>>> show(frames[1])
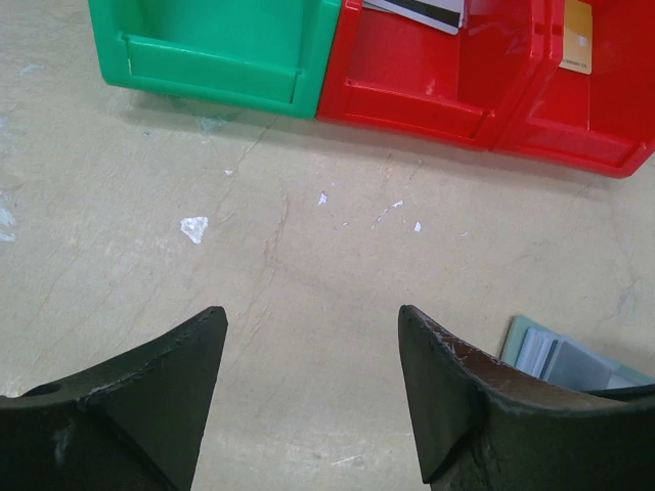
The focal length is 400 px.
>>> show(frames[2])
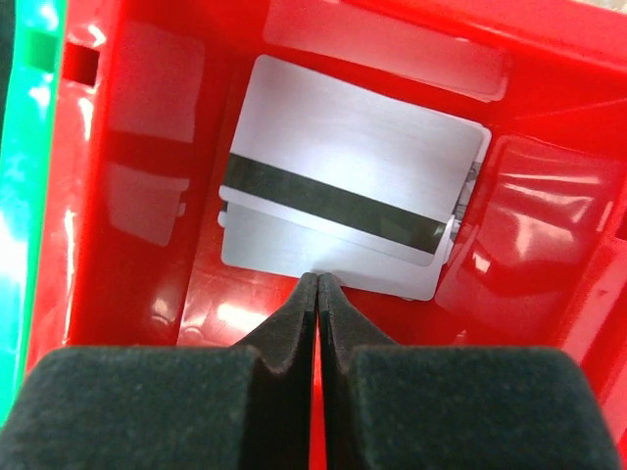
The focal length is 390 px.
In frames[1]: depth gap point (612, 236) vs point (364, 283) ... 5.2 cm.
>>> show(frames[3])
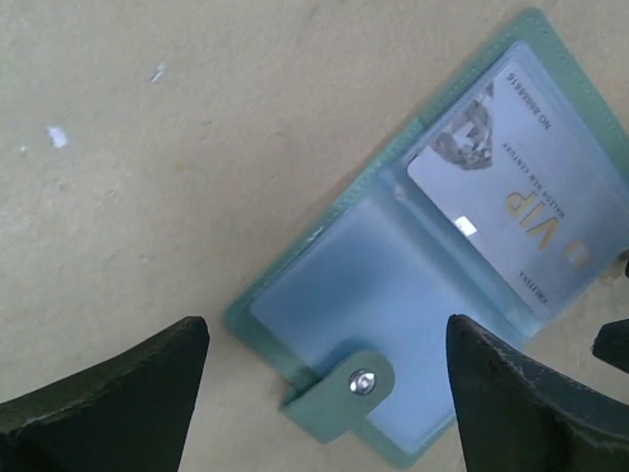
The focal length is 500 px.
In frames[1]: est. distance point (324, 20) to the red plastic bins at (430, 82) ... 11.6 cm.
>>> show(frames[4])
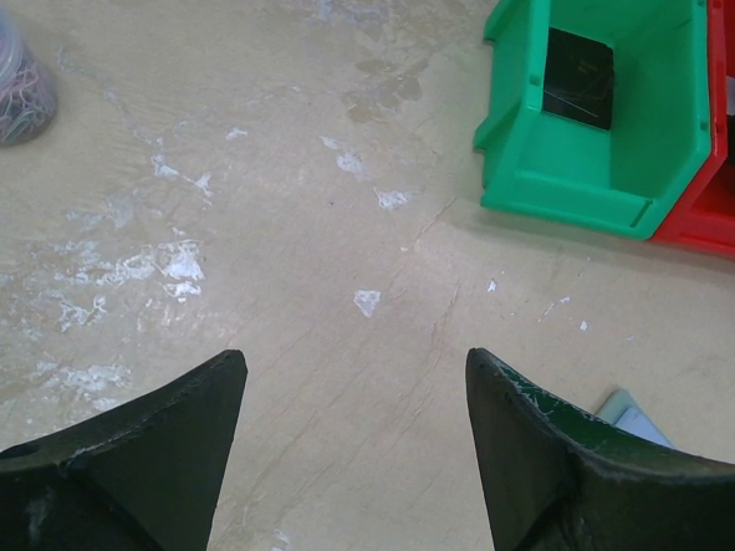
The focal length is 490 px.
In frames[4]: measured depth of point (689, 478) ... 4.3 cm.
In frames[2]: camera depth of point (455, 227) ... 14.5 cm.
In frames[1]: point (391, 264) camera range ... 27.7 cm.
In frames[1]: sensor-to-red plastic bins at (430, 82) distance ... 29.3 cm.
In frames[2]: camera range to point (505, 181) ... 14.0 cm.
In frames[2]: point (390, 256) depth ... 14.6 cm.
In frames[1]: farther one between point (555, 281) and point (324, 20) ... Point (555, 281).
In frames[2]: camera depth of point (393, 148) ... 13.8 cm.
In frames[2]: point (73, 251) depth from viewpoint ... 9.7 cm.
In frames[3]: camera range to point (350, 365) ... 18.1 cm.
